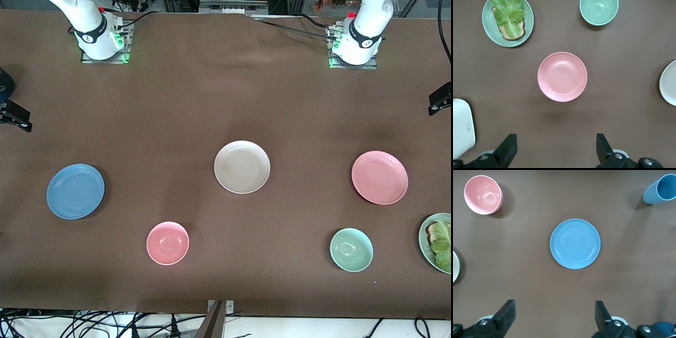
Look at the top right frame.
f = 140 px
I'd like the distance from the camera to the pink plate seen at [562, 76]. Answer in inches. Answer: 22.1
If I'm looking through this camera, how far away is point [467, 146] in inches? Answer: 22.5
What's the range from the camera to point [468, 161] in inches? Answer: 25.1
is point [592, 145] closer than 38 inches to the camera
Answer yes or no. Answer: yes
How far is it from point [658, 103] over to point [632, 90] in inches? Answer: 4.8
